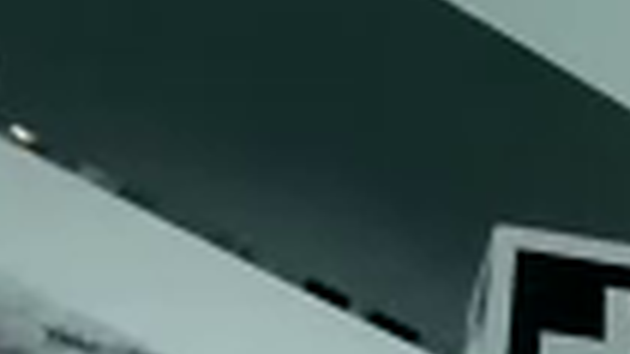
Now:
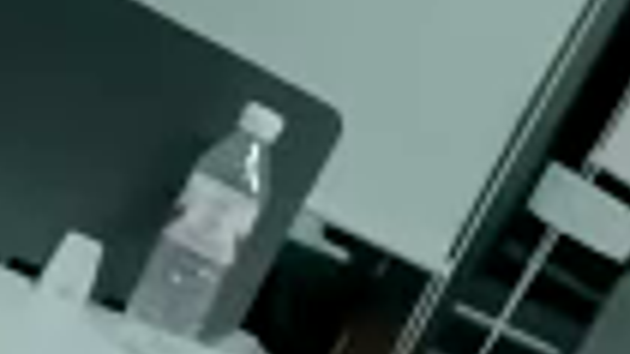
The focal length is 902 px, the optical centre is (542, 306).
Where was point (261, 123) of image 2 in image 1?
out of view
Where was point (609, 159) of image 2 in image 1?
out of view
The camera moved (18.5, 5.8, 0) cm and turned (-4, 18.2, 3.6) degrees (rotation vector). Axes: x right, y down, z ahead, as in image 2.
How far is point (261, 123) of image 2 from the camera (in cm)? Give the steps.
In image 1: out of view, so can't triangulate
Depth ≈ 70.8 cm
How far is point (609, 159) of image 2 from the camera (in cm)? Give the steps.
In image 1: out of view, so can't triangulate
Depth ≈ 125.7 cm
